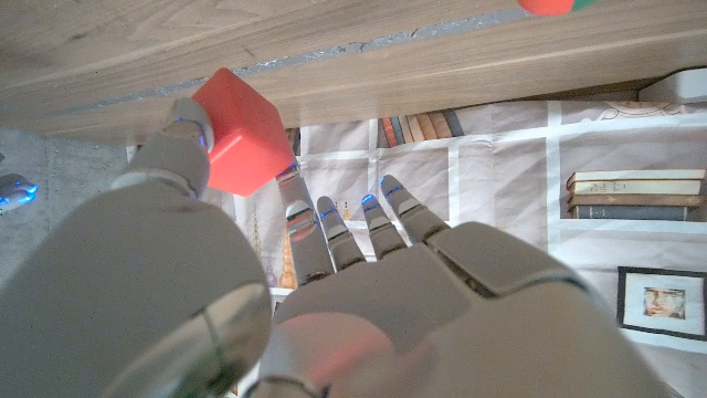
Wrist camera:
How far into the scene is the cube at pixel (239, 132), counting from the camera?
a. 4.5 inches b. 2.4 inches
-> a. 4.5 inches
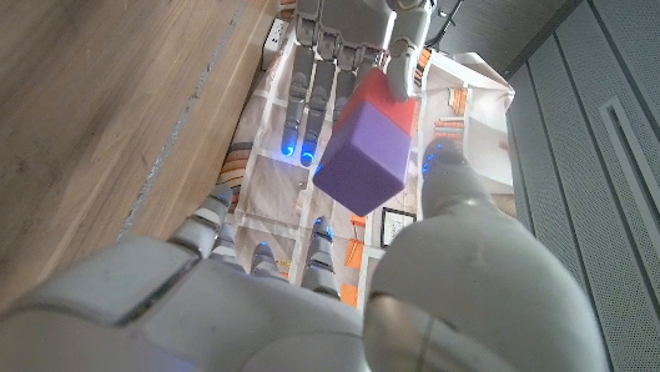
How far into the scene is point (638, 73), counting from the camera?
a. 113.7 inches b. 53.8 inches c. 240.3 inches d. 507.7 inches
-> b. 53.8 inches
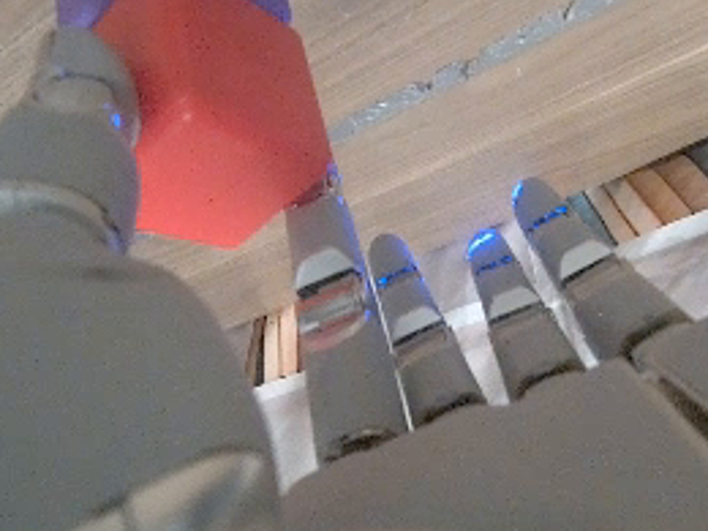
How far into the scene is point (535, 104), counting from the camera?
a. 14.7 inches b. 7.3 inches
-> a. 14.7 inches
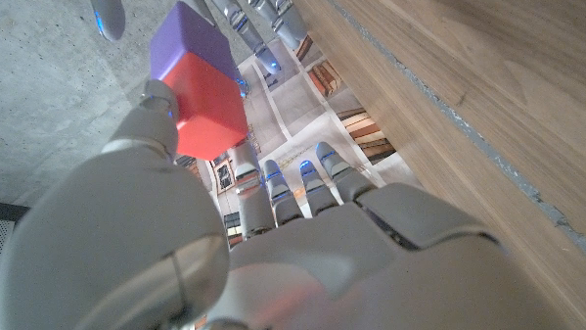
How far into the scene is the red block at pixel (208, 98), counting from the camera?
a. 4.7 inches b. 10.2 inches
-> a. 4.7 inches
